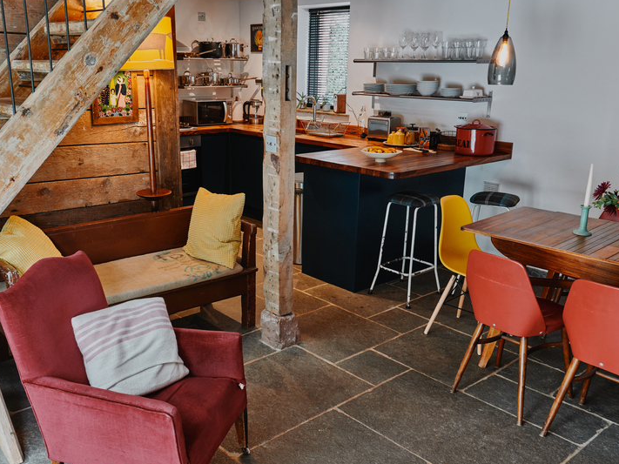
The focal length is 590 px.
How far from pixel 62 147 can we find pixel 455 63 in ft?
12.1

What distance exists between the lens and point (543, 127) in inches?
207

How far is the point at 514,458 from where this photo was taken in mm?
2855

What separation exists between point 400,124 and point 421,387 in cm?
348

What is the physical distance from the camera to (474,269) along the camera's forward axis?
3.19 m

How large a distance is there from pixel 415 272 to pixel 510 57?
6.15ft

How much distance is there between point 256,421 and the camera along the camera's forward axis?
306 cm

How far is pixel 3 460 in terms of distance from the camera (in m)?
2.69

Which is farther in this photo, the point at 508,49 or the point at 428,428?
the point at 508,49

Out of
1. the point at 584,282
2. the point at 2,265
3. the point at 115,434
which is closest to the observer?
the point at 115,434

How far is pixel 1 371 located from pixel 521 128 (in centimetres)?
456

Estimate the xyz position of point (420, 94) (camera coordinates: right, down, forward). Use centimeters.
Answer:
(108, -134, 588)

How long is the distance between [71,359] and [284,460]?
108 cm

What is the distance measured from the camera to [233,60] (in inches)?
303

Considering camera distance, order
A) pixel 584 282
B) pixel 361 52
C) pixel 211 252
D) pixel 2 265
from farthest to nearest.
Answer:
pixel 361 52 > pixel 211 252 > pixel 2 265 > pixel 584 282

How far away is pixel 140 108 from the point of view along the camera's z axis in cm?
445

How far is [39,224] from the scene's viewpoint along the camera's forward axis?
412 centimetres

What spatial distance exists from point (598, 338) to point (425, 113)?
3.69 meters

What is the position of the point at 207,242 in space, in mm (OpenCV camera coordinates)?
(-704, 73, 4068)

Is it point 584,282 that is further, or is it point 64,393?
point 584,282

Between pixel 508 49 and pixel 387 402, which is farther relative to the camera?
pixel 508 49

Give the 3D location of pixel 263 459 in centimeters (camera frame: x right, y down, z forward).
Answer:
(-22, 107, 276)

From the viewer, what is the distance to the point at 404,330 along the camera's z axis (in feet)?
13.9
